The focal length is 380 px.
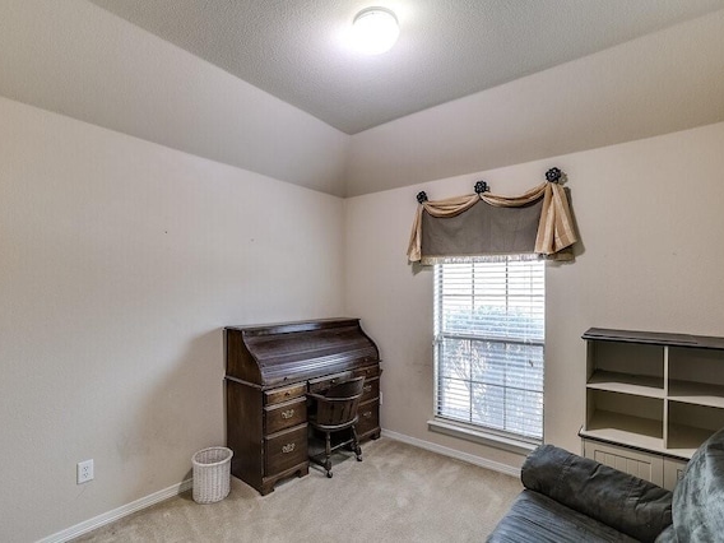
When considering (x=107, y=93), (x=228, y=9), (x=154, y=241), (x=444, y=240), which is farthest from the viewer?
(x=444, y=240)

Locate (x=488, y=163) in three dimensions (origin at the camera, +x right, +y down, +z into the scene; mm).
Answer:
(1016, -866, 3060)

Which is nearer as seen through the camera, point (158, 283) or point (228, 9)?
point (228, 9)

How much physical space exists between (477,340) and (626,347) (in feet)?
3.39

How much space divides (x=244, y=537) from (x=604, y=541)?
184 cm

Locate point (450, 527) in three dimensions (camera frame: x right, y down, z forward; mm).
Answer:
(534, 1552, 2299)

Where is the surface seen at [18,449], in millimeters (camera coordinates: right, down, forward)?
(-1883, 974, 1997)

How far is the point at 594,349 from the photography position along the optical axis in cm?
257

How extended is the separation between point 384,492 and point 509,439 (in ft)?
3.56

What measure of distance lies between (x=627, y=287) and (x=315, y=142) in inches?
101

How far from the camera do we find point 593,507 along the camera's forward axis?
1.72 m

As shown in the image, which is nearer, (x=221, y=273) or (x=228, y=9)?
(x=228, y=9)

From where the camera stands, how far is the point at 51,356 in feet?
6.95

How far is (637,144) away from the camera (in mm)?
2528

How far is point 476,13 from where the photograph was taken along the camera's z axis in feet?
5.96

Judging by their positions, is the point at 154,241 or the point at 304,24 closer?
the point at 304,24

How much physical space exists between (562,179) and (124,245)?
10.1 feet

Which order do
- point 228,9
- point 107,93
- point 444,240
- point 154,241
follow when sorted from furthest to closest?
point 444,240 > point 154,241 > point 107,93 > point 228,9

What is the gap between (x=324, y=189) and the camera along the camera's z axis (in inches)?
150

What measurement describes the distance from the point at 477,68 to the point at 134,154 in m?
2.27

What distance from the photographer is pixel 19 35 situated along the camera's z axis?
176 centimetres

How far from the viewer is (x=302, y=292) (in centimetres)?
365

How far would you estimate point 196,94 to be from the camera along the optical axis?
2.37 metres
